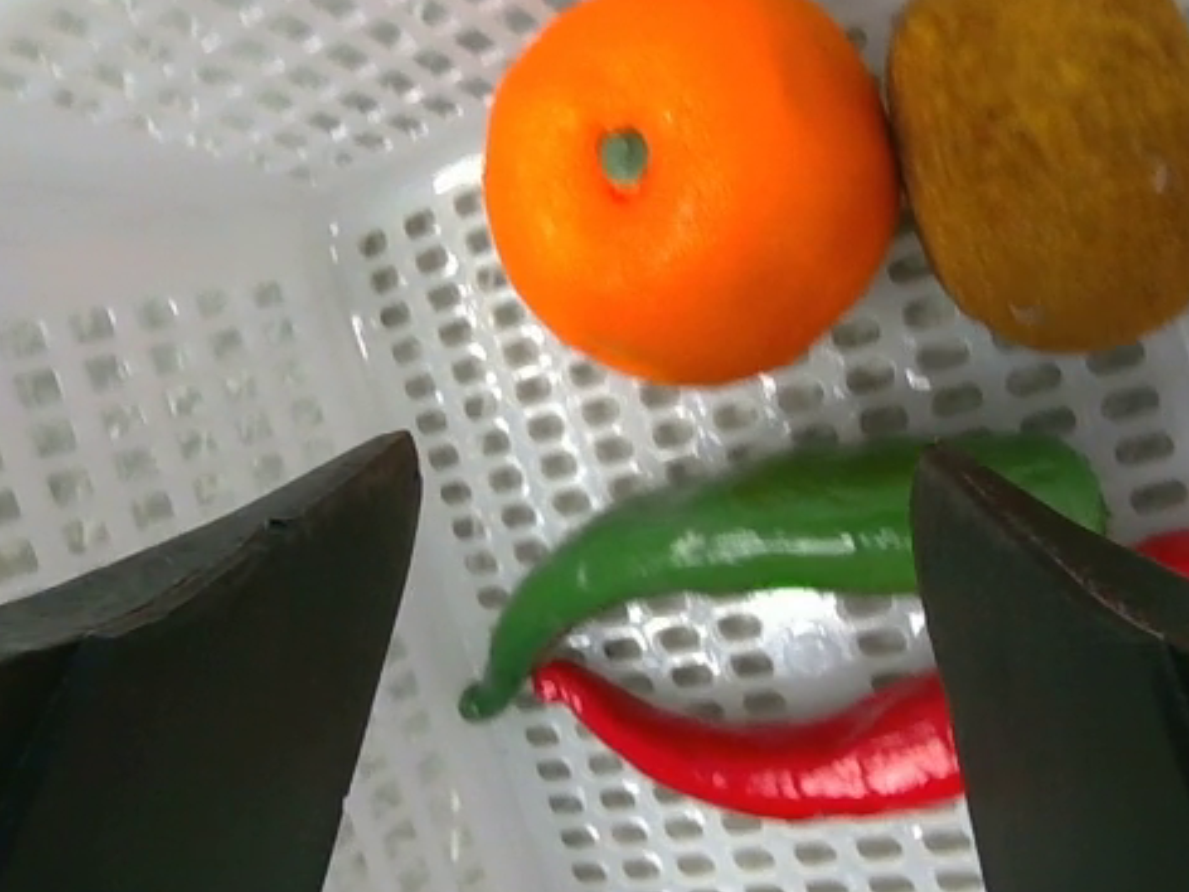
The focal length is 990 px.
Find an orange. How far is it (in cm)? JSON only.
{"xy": [691, 162], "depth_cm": 15.6}
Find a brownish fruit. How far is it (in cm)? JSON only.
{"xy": [1044, 74], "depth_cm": 14.1}
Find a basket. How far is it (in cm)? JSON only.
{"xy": [195, 36], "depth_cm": 17.7}
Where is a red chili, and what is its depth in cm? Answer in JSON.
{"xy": [882, 754], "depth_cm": 19.3}
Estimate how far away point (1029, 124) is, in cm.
14.2
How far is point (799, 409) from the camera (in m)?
0.22
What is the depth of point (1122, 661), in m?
0.07
